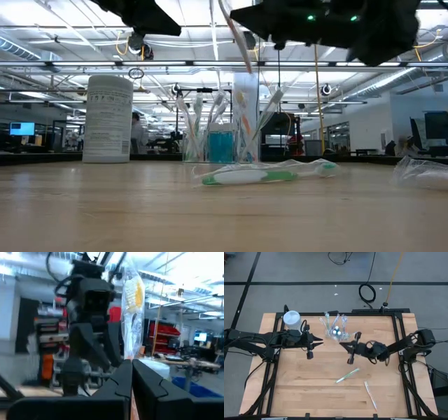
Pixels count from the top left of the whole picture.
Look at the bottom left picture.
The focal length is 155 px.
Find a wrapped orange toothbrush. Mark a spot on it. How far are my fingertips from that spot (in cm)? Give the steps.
Where the fingertips would meet: at (131, 365), depth ≈ 10.9 cm
Wrapped orange toothbrush: at (133, 304), depth ≈ 12.2 cm
Ahead = object depth − fingertip depth = 12.2 − 10.9 = 1.3 cm
Right of the fingertips ≈ 0.3 cm
Down from the fingertips ≈ -4.5 cm
Distance = √(ahead² + right² + down²) = √(1.3² + 0.3² + (-4.5)²) = 4.7 cm
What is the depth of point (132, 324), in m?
0.122
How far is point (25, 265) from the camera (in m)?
4.099
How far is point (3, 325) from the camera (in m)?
4.234
